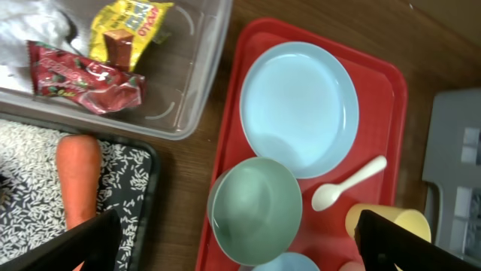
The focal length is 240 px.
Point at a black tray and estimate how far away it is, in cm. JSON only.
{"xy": [143, 219], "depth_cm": 28.3}
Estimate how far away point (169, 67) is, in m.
0.30
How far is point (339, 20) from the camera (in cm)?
38.2
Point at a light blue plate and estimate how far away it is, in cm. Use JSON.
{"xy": [300, 106], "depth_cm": 34.9}
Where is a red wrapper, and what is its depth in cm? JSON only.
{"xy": [76, 75], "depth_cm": 24.1}
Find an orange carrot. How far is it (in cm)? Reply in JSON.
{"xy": [77, 177], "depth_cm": 23.3}
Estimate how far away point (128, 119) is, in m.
0.28
